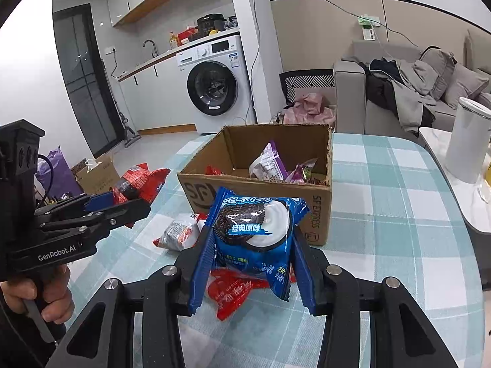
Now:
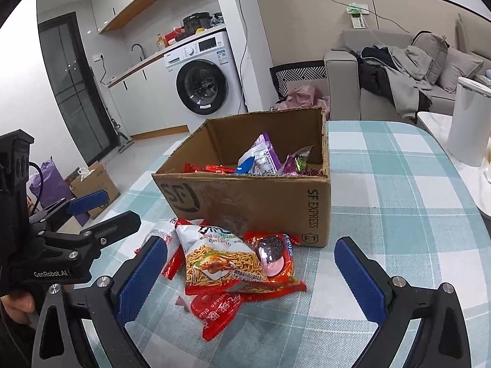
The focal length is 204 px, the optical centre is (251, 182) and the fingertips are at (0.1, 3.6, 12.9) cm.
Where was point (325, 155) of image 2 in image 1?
[329, 168]
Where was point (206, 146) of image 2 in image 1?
[223, 151]
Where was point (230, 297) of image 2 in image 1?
[242, 282]
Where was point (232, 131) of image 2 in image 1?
[246, 138]
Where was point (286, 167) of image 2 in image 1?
[294, 175]
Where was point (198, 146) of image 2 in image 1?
[215, 150]
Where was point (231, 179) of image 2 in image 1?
[250, 183]
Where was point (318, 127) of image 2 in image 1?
[324, 142]
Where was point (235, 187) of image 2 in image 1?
[252, 190]
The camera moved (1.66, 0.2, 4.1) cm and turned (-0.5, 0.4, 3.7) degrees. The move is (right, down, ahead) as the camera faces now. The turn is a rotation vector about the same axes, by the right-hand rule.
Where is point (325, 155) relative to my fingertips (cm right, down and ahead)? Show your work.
Same point in image 1: (329, 168)
Lens distortion: small
Without the rotation = (329, 168) rotated by (0.5, -0.4, -3.7) degrees = (326, 161)
Shift in y = 161 − 155 = 6 px, too small to triangulate
Depth by eye ≈ 18.7 cm
Right of the camera ≈ 7.2 cm
Down from the camera ≈ -2.6 cm
Offset = (right, down, depth) − fingertips = (7.2, -2.6, 18.7) − (0.1, 3.6, 12.9) = (7.1, -6.2, 5.8) cm
Between the fingers? no
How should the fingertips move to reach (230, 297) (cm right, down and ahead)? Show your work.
Same point in image 1: (242, 282)
Lens distortion: too large to triangulate
Depth by eye ≈ 17.7 cm
Right of the camera ≈ -2.0 cm
Down from the camera ≈ 11.3 cm
Offset = (right, down, depth) − fingertips = (-2.0, 11.3, 17.7) − (0.1, 3.6, 12.9) = (-2.1, 7.7, 4.8) cm
Between the fingers? no
